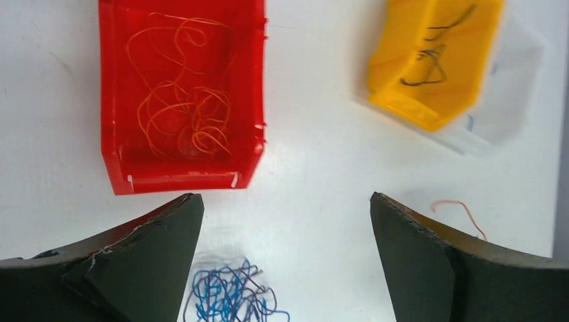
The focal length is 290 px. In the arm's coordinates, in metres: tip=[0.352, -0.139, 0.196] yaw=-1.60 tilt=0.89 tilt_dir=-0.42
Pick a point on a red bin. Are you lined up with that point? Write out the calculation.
Red bin: pixel (114, 154)
Where the gripper would land, going straight down: (223, 174)
Gap right in the image ~ -0.087 m
Gap up in the image ~ 0.021 m
Image right, in the arm's axes = (cos(yaw), sin(yaw)) = (cos(-1.60), sin(-1.60)) = (-0.029, -1.000)
Image up, in the arm's axes = (-sin(yaw), cos(yaw)) = (1.000, -0.029)
Move = gap right * image right + gap up * image up = -0.087 * (-0.029, -1.000) + 0.021 * (1.000, -0.029) = (0.024, 0.086) m
New position = tip + move = (0.352, -0.139) + (0.024, 0.086) = (0.376, -0.053) m
Length of the move = sqrt(0.024**2 + 0.086**2) = 0.089 m
Lined up (within 0.02 m)? 0.089 >= 0.02, so no
